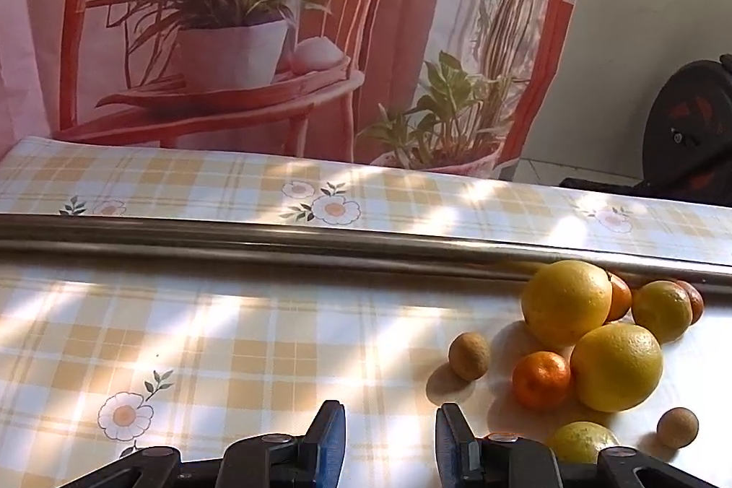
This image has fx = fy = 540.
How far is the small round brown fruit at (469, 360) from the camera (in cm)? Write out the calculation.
Actual size ≈ 2.8 cm
Opposite edges: (469, 332), (469, 380)
Apparent size = 380 - 332 = 48 px
Distance from the camera = focal length · actual size / apparent size = 540 · 2.8 / 48 = 31.5 cm
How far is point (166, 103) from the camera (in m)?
0.56
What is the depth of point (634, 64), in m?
1.34
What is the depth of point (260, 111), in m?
0.64
